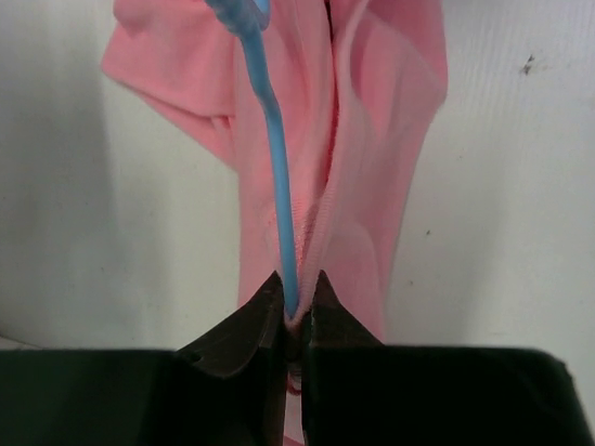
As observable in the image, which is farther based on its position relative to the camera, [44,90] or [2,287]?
[2,287]

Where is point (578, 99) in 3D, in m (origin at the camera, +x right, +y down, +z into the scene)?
(0.140, -0.062, 0.208)

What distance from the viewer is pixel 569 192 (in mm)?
218

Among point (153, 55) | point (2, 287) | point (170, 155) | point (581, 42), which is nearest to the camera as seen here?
point (581, 42)

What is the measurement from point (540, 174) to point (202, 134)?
188 mm

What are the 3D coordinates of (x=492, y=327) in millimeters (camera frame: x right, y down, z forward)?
(113, 60, 242)

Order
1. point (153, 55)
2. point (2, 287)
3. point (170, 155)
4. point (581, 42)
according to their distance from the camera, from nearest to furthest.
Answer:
point (581, 42), point (153, 55), point (170, 155), point (2, 287)

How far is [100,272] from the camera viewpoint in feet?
0.96

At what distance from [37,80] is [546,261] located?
0.32m

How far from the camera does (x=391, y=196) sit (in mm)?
237

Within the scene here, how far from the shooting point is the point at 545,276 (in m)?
0.23

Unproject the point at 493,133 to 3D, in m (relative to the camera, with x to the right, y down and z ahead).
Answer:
(0.103, -0.047, 0.220)

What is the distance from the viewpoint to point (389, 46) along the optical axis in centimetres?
21.9

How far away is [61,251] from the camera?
0.30m

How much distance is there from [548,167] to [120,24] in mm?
245

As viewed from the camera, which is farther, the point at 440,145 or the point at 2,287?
the point at 2,287

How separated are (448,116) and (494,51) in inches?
1.49

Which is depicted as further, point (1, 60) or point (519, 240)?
point (1, 60)

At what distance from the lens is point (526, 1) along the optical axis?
205 mm

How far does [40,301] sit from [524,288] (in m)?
0.32

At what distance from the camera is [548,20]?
0.20 meters

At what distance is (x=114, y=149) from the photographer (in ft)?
0.89

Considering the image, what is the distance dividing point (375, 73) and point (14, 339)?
12.51 inches
